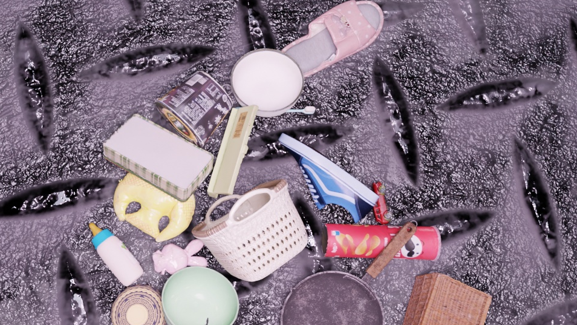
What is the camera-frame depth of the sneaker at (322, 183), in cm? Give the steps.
Opposite edges: (278, 138), (374, 206)
True size across the view: about 24.4 cm
Size in pixels = sqrt((374 - 278)^2 + (206 - 138)^2) = 118 px
Focal length: about 550 px
Distance from the camera = focal length * true size / size in pixels = 550 * 24.4 / 118 = 113.7 cm
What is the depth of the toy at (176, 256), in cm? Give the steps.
Opposite edges: (152, 257), (203, 246)
True size across the view: about 10.5 cm
Size in pixels = sqrt((203 - 152)^2 + (257 - 246)^2) = 52 px
Distance from the camera = focal length * true size / size in pixels = 550 * 10.5 / 52 = 111.1 cm
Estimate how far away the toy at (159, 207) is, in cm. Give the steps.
Opposite edges: (113, 196), (190, 222)
True size across the view: about 16.6 cm
Size in pixels = sqrt((190 - 113)^2 + (222 - 196)^2) = 81 px
Distance from the camera = focal length * true size / size in pixels = 550 * 16.6 / 81 = 112.7 cm
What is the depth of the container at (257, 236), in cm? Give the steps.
Opposite edges: (194, 237), (291, 197)
True size across the view: about 19.7 cm
Size in pixels = sqrt((291 - 194)^2 + (237 - 197)^2) = 105 px
Distance from the camera = focal length * true size / size in pixels = 550 * 19.7 / 105 = 103.2 cm
